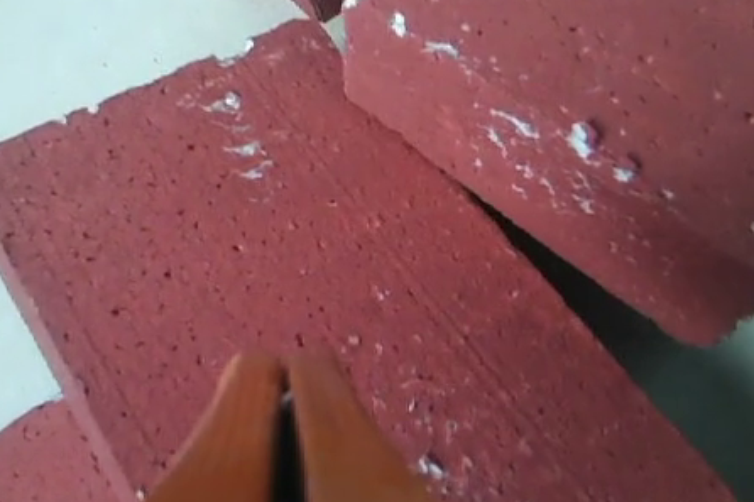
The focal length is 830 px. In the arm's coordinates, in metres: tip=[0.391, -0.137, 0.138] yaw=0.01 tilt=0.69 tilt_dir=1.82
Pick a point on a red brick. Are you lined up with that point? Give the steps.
Red brick: at (154, 261)
Where the gripper would land, going straight down: (367, 437)
Gap right in the picture ≈ -0.045 m
Gap up in the picture ≈ 0.039 m
Picture right, in the arm's axes = (cos(yaw), sin(yaw)) = (cos(0.01), sin(0.01)) = (1.000, 0.010)
Picture up, in the arm's axes = (-sin(yaw), cos(yaw)) = (-0.010, 1.000)
Move = gap right * picture right + gap up * picture up = -0.045 * (1.000, 0.010) + 0.039 * (-0.010, 1.000) = (-0.045, 0.039) m
New position = tip + move = (0.391, -0.137) + (-0.045, 0.039) = (0.346, -0.098) m
Distance to move = sqrt((-0.045)^2 + 0.039^2) = 0.060 m
Lined up (within 0.02 m)? 0.060 >= 0.02, so no
